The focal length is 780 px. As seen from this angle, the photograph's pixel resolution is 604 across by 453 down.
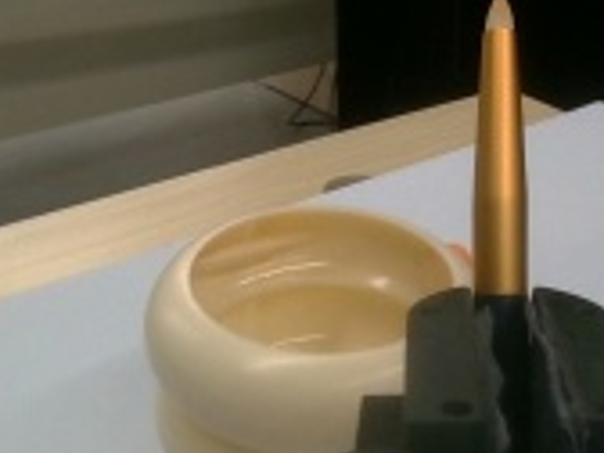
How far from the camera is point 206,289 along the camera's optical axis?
0.247m

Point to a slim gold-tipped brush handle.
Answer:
(497, 145)

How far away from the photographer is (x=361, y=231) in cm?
26.4

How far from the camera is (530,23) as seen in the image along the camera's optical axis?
135.2cm

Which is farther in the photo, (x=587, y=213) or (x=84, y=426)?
(x=587, y=213)

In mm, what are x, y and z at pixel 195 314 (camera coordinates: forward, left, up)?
(213, 27, -24)

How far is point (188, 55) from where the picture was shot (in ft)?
5.798

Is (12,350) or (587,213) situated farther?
(587,213)

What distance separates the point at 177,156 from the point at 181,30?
0.370 metres

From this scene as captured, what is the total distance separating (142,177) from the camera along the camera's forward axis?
1.927 m

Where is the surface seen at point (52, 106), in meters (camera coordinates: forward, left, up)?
(1.609, 0.464, 0.223)

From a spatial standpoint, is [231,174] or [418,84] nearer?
[231,174]

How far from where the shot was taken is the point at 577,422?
7.0 cm

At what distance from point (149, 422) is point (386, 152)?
1.081ft

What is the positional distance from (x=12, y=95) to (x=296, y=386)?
147.3cm

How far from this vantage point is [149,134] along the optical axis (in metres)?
2.023

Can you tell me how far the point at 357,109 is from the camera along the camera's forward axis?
1572mm

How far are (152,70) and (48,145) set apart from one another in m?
0.320
